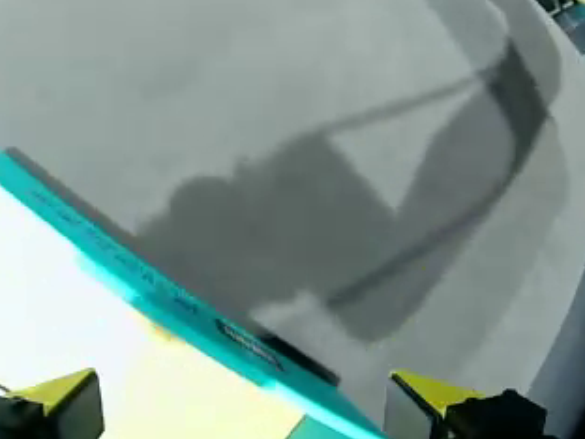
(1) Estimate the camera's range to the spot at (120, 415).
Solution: 29.1 cm or so.
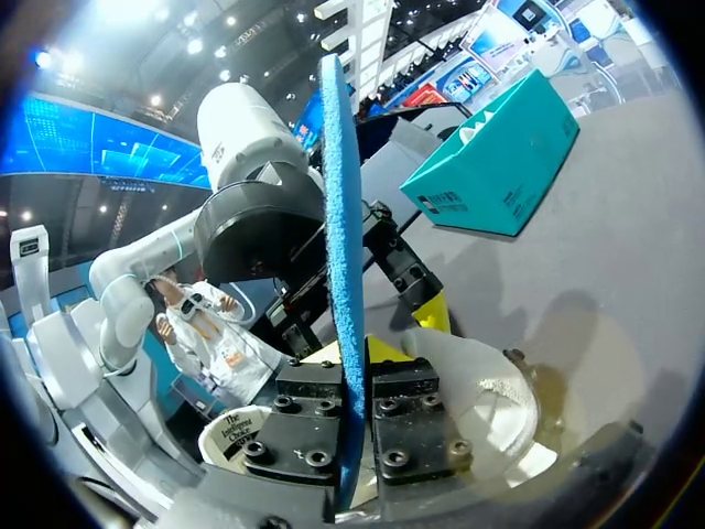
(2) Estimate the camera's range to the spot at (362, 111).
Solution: 607.8 cm or so.
